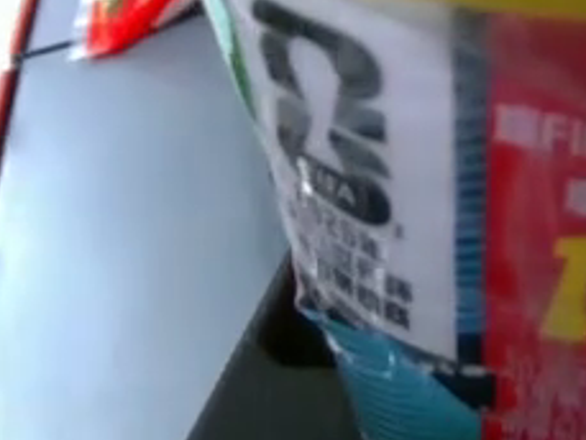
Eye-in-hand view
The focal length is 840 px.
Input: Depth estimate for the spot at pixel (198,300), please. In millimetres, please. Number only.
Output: 348
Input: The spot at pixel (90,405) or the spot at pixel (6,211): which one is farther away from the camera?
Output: spot at pixel (6,211)
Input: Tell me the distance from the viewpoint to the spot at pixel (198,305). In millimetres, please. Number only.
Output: 346
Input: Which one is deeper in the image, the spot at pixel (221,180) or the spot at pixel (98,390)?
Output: spot at pixel (221,180)
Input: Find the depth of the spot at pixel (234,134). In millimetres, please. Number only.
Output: 411
